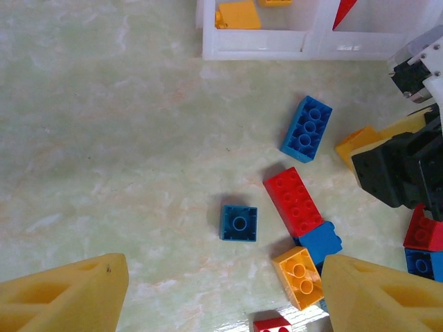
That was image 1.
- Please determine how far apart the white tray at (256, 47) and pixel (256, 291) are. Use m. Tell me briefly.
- Straight line: 0.243 m.
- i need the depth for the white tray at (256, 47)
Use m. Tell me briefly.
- About 0.274 m.
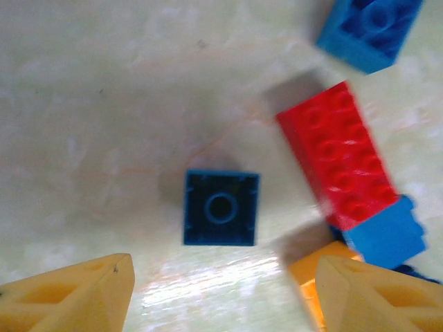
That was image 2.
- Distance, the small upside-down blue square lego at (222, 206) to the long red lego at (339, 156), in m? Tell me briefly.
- Just about 0.059 m.
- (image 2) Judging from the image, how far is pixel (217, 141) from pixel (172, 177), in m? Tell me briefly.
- ~0.028 m
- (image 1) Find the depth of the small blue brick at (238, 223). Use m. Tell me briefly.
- It's 0.260 m away.
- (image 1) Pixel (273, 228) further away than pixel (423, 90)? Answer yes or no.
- Yes
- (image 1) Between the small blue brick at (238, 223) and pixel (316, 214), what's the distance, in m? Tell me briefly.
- approx 0.077 m
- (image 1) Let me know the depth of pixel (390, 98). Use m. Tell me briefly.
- About 0.337 m.
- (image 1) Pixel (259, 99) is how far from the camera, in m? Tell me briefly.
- The depth is 0.305 m.
